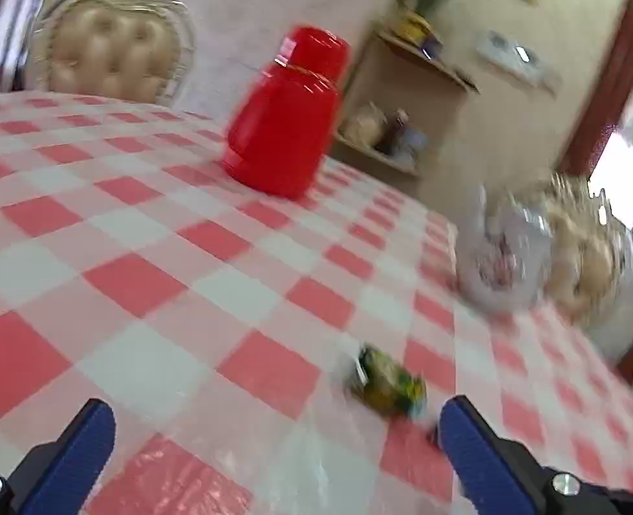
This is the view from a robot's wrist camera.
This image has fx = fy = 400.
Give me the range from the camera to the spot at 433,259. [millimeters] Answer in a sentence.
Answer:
Along the camera's viewing axis, the spot at 433,259 is 598 mm out.
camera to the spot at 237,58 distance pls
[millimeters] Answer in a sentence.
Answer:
The spot at 237,58 is at a depth of 1197 mm.
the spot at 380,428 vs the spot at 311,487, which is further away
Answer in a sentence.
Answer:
Of the two, the spot at 380,428 and the spot at 311,487, the farther is the spot at 380,428.
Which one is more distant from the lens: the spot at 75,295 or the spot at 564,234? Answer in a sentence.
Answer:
When the spot at 75,295 and the spot at 564,234 are compared by camera distance, the farther is the spot at 564,234.
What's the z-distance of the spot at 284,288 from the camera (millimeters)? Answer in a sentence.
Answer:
From the lens, the spot at 284,288 is about 331 mm away.
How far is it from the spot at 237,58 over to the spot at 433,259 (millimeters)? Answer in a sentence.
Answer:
The estimated distance from the spot at 433,259 to the spot at 237,58 is 994 mm.
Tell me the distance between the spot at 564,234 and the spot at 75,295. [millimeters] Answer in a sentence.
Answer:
Measured in 3D, the distance from the spot at 564,234 to the spot at 75,295 is 1337 mm.
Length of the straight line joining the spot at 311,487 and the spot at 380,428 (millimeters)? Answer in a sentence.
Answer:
Taking depth into account, the spot at 311,487 and the spot at 380,428 are 73 mm apart.
